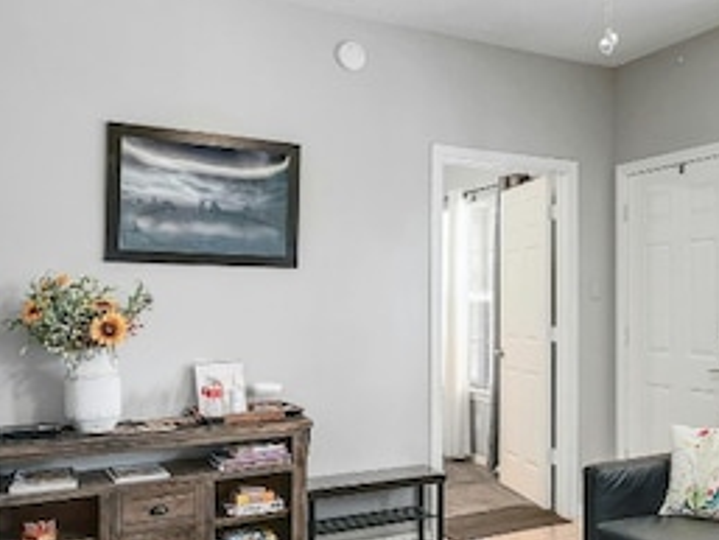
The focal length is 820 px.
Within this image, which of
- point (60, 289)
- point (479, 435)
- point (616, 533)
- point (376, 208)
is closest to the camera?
point (616, 533)

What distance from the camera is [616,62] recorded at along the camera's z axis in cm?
491

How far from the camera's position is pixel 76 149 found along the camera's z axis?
12.8ft

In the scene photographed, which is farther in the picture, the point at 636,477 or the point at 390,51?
the point at 390,51

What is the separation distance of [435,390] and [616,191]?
66.7 inches

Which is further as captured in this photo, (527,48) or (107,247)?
(527,48)

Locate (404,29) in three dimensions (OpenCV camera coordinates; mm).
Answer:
(276, -1209, 4479)

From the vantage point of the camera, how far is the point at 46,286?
357 centimetres

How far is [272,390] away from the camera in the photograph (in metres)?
3.88

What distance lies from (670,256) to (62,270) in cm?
302

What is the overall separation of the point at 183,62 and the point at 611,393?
2900 mm

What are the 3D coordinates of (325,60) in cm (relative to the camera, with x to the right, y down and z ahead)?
(-11, -99, 432)

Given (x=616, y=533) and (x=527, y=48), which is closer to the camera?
(x=616, y=533)

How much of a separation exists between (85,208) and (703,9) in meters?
2.98

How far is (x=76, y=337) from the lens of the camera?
11.4ft

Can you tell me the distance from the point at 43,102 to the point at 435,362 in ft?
6.81

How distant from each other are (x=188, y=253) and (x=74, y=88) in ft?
2.59

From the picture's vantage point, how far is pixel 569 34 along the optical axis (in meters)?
4.42

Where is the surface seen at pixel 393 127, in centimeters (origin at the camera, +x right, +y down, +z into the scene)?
(21, -71, 441)

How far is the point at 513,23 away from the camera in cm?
431

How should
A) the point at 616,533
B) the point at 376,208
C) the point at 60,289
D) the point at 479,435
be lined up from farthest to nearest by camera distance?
the point at 479,435, the point at 376,208, the point at 60,289, the point at 616,533

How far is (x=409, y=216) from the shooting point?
4.41 m

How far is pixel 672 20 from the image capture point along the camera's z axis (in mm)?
4124
